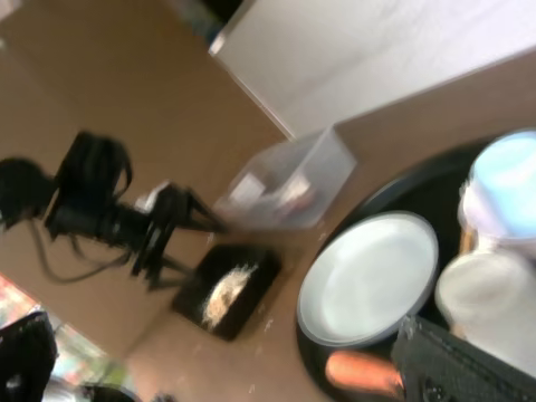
To make more packing room between the gripper and the light blue cup, which direction should the light blue cup be pushed, as seen from the camera, right or left?
Right

Is a right pan the correct fix for the white bowl @ (367, 284) being off-centre?
Yes

